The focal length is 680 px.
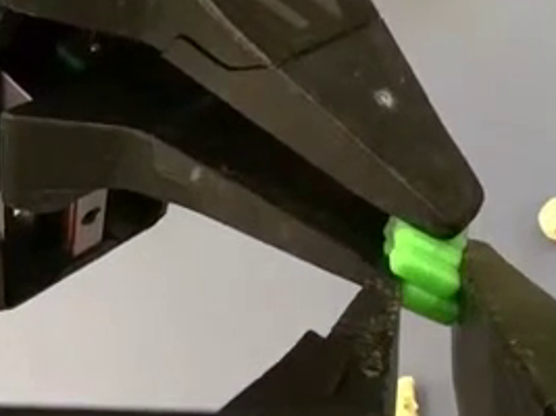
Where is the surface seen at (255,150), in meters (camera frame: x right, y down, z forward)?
(-0.004, -0.010, 0.120)

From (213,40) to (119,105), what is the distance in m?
0.034

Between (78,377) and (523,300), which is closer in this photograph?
(523,300)

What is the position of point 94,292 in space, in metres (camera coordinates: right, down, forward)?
(-0.111, 0.051, 0.428)

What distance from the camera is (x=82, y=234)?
0.184 meters

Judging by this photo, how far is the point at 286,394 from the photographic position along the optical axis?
6.2 centimetres

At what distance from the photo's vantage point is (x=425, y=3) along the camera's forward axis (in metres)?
0.361

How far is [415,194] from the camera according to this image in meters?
0.099

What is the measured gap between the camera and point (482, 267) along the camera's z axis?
0.093 meters

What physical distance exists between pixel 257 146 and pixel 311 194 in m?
0.014

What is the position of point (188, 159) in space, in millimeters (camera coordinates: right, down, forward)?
(-15, -9, 118)

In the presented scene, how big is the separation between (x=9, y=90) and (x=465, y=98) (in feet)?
0.750

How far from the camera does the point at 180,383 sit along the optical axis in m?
0.342

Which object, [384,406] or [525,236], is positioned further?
[525,236]

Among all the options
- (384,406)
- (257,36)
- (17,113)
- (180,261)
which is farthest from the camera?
(180,261)

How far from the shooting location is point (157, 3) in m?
0.101

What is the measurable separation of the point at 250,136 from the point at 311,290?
0.202 meters

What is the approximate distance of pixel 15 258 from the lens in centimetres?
17.1

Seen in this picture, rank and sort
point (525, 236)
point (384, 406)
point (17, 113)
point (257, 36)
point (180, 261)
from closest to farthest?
point (384, 406)
point (257, 36)
point (17, 113)
point (525, 236)
point (180, 261)

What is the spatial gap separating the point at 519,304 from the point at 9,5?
3.38 inches

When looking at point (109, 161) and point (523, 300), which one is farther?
point (109, 161)

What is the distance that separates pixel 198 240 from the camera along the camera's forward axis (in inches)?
15.18
